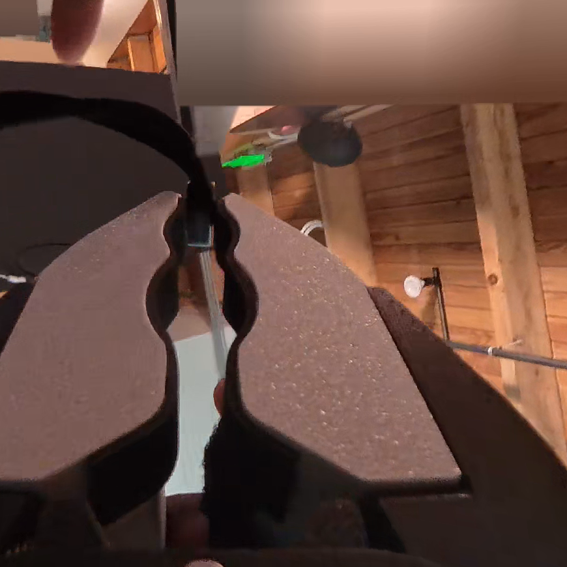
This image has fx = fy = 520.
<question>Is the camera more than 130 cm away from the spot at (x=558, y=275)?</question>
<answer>Yes.</answer>
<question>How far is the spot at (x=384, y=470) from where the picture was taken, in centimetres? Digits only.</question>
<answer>7.1</answer>
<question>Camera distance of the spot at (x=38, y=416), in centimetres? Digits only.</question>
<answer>6.9</answer>
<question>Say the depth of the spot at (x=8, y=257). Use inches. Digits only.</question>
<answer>23.1</answer>
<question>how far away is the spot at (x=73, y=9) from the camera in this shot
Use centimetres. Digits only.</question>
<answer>14.0</answer>
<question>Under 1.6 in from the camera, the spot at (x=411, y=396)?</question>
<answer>No.</answer>
